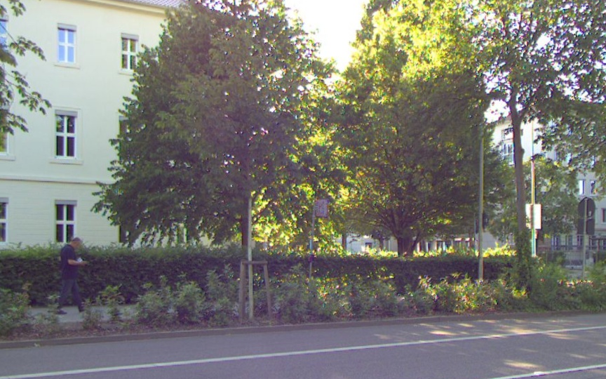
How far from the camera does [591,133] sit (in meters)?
22.8

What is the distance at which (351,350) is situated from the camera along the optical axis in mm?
9952

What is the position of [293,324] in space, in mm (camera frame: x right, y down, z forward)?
(-195, 2649, 13916)

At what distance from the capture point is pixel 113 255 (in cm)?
1851

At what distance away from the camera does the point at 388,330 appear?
13.0 metres

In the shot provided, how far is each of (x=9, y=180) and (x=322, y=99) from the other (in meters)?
16.2

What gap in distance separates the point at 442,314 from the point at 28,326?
929cm

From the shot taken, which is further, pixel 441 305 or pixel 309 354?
pixel 441 305

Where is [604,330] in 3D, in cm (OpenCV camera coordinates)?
(542, 245, 1235)

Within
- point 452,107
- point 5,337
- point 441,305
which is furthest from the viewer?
point 452,107

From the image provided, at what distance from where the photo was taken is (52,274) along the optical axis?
17590mm

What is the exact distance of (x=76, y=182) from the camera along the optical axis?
32760mm

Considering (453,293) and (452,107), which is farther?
(452,107)

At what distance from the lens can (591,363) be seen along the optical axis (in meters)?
8.73

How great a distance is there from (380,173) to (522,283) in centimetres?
774

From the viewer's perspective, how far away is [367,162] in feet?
85.0

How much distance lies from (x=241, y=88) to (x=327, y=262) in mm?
9426

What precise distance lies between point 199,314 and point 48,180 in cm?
2039

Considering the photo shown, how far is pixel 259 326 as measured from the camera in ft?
45.0

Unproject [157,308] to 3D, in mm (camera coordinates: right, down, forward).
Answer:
(-2842, 2232, 13304)

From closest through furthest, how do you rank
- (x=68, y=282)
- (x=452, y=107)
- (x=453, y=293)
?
1. (x=68, y=282)
2. (x=453, y=293)
3. (x=452, y=107)

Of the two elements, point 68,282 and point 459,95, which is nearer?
point 68,282

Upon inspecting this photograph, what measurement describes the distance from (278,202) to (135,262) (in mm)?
5586
